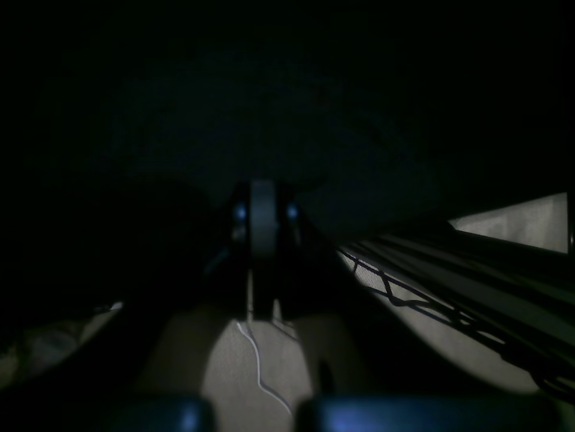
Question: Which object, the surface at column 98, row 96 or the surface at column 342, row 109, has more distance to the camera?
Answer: the surface at column 342, row 109

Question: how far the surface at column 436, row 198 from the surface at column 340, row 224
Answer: 4.6 cm

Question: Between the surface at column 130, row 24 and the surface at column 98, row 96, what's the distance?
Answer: 3.0 cm

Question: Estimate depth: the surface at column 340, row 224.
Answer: 14.2 cm

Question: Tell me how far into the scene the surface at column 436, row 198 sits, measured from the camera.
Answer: 15.2 cm

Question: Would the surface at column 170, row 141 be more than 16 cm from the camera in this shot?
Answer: no

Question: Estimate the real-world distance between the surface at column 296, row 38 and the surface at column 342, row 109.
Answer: 3.4 cm

